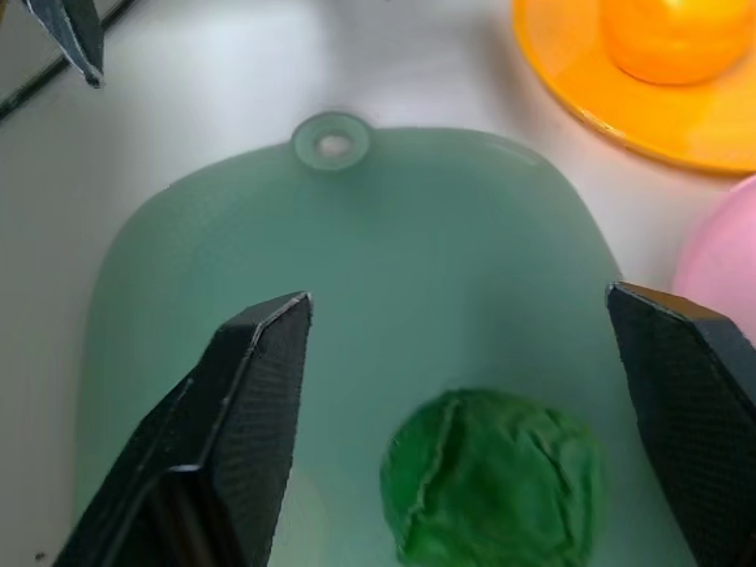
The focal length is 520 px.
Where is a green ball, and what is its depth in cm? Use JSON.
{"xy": [494, 473], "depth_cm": 13.3}
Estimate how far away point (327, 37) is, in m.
0.265
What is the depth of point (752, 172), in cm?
23.1
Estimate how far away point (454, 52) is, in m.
0.264
